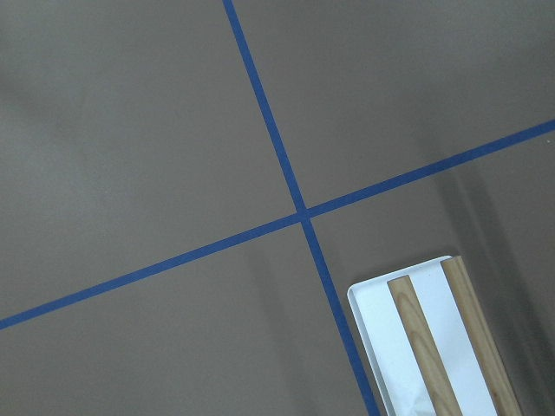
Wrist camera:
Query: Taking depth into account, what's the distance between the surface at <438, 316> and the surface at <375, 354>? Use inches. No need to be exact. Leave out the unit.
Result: 3
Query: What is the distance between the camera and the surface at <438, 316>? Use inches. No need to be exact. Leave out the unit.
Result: 15
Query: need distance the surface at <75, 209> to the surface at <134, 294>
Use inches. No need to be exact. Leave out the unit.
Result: 5
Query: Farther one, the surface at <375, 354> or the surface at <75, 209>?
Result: surface at <75, 209>
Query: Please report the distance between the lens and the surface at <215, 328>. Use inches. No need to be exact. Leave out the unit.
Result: 16
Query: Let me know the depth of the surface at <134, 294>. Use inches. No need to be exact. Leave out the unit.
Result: 17
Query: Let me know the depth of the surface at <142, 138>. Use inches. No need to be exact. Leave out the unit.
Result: 18
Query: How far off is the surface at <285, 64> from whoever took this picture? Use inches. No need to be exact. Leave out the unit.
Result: 17
